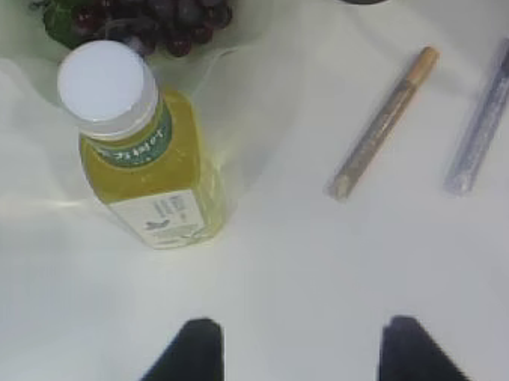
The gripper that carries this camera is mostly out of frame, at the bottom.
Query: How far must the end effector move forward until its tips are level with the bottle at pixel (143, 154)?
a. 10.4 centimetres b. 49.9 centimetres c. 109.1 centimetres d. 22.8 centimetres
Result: d
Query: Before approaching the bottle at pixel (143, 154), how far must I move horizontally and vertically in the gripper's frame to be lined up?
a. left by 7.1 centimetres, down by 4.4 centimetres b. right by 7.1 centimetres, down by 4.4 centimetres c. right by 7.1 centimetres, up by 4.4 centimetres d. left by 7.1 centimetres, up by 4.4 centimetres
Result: a
